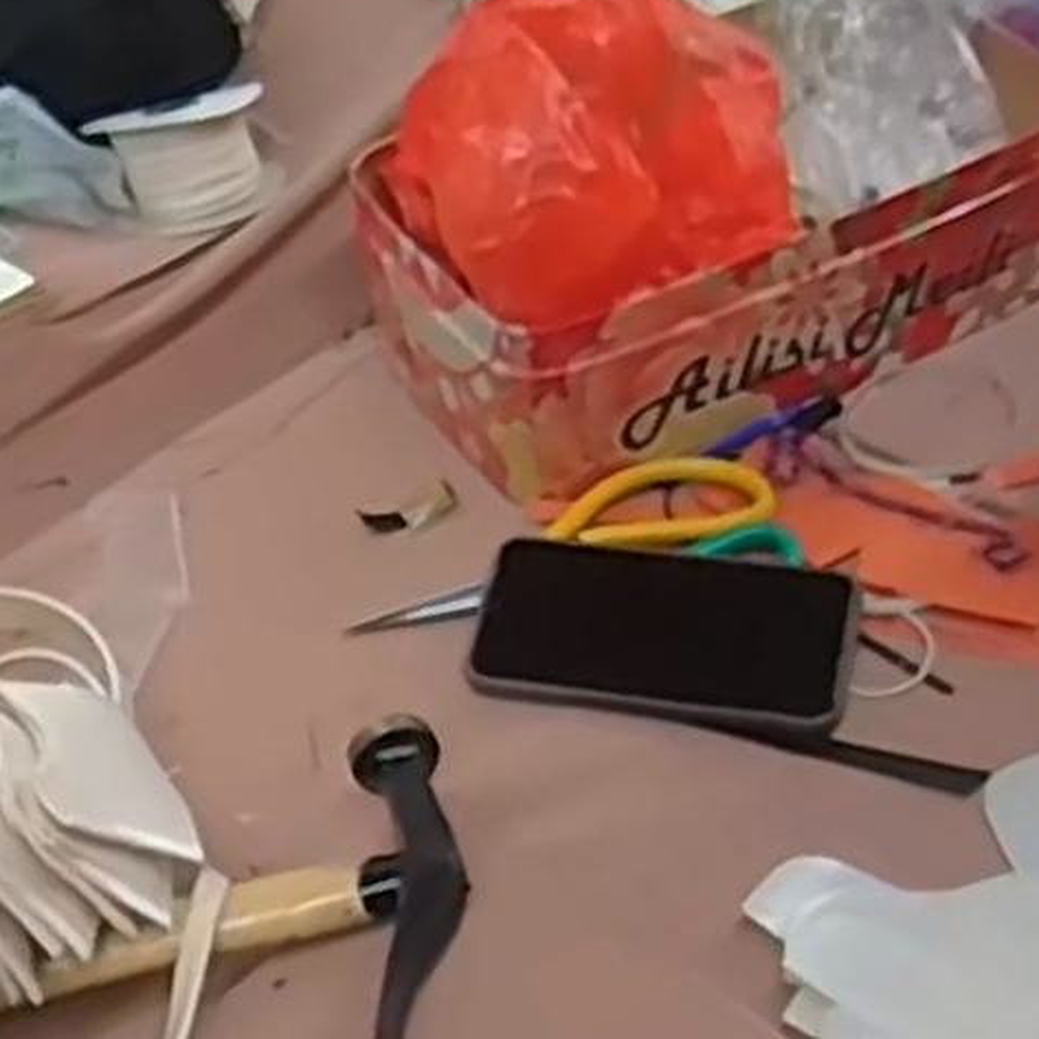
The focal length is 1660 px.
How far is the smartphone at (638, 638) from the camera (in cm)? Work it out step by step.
Edge pixels: (477, 612), (850, 664)
Actual span parallel to the image plane ≈ 15.7 cm
Span in the image = √((850 − 477)² + (664 − 612)²) = 377 px
Distance = focal length × actual span / span in the image = 1660 × 15.7 / 377 = 69.1 cm
